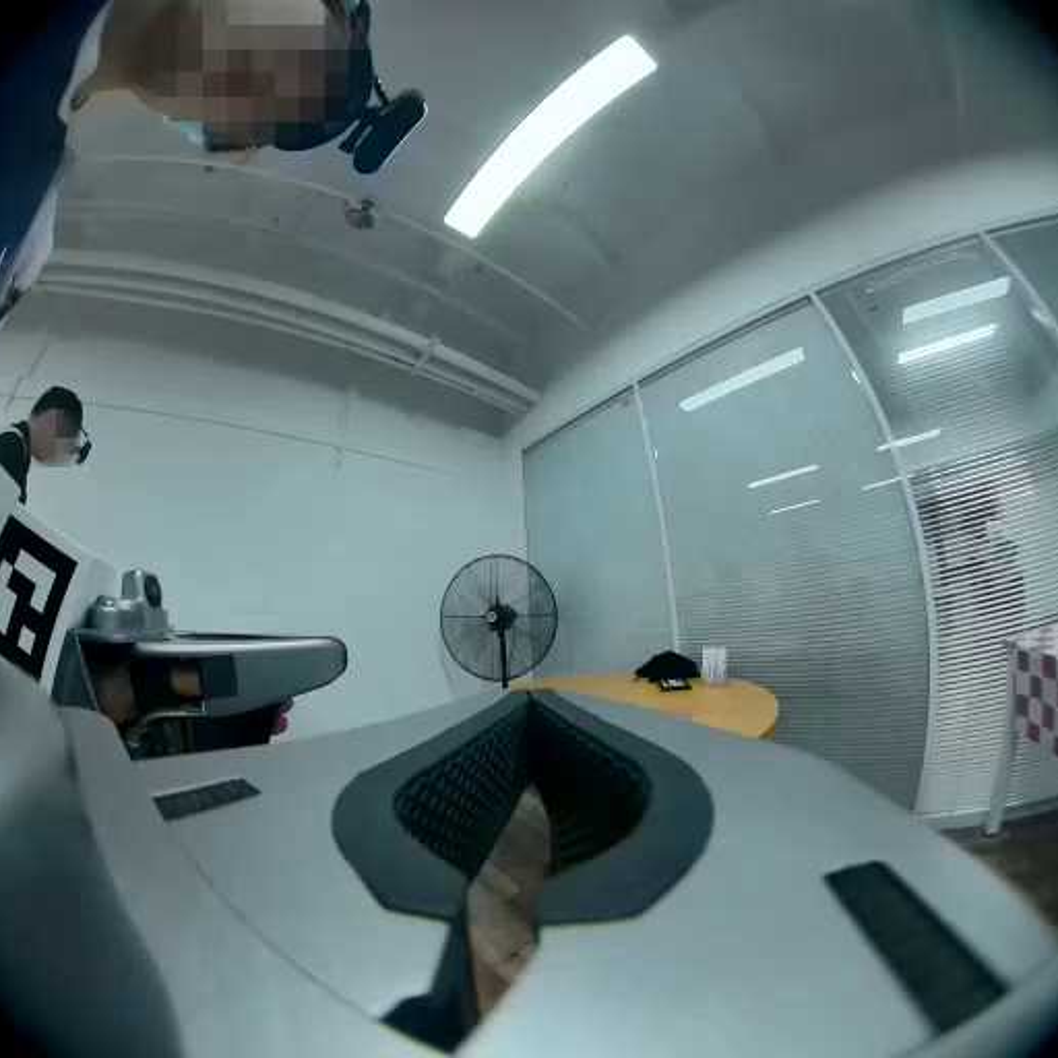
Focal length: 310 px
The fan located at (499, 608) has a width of 0.7 m.
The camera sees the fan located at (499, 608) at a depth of 1.8 m.
